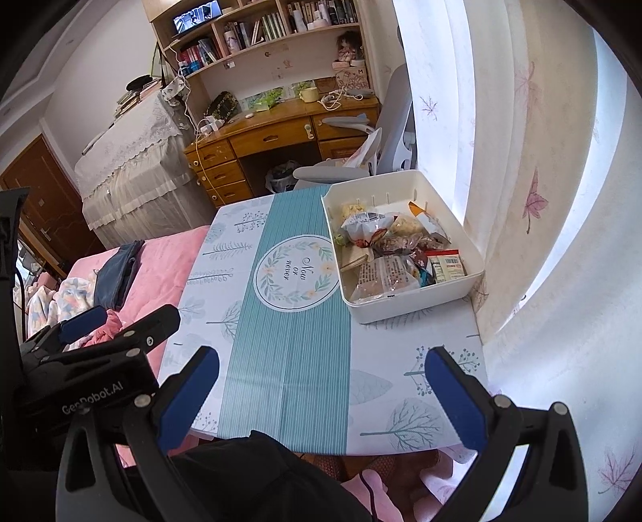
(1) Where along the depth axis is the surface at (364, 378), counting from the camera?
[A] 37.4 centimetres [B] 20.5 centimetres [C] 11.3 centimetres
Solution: A
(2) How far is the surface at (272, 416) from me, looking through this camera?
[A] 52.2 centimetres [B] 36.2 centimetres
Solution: B
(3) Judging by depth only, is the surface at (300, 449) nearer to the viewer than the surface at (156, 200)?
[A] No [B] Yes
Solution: B
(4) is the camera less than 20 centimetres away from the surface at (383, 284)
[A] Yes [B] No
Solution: B
